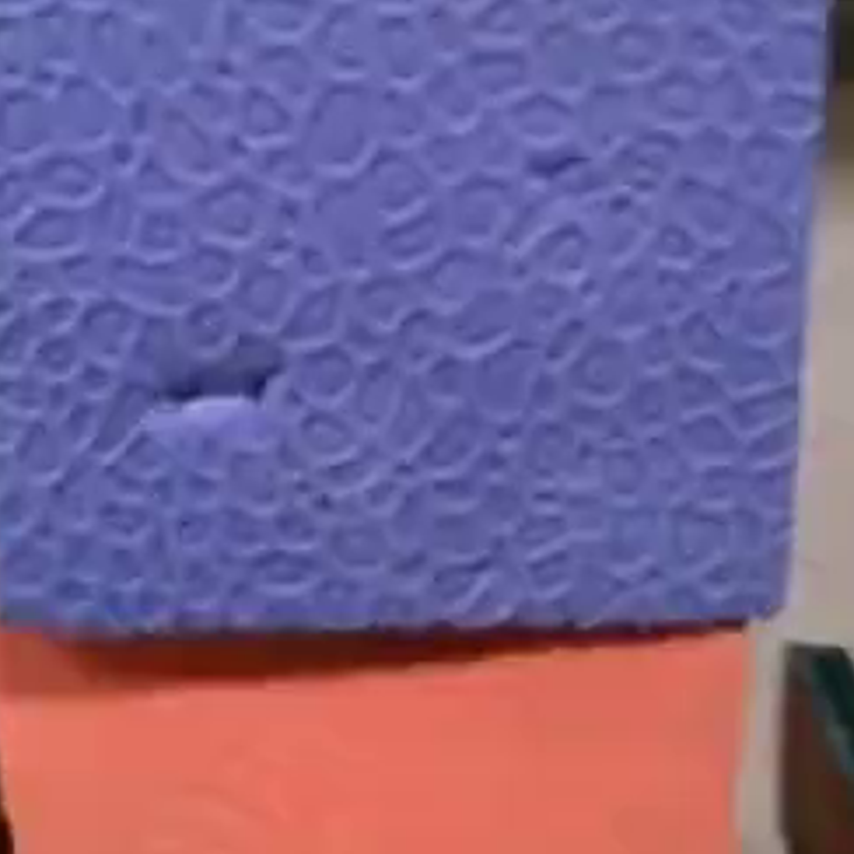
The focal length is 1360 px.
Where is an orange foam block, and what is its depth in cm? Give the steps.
Pixel: (372, 841)
Endpoints: (14, 838), (738, 844)
Span in the image = sqrt((738 - 14)**2 + (844 - 838)**2) = 724 px
Actual span ~ 5.8 cm
Depth = focal length * actual span / span in the image = 1360 * 5.8 / 724 = 10.9 cm
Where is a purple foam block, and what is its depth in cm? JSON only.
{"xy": [386, 194], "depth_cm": 9.6}
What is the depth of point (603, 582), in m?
0.10
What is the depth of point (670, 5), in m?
0.09
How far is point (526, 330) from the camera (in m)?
0.10
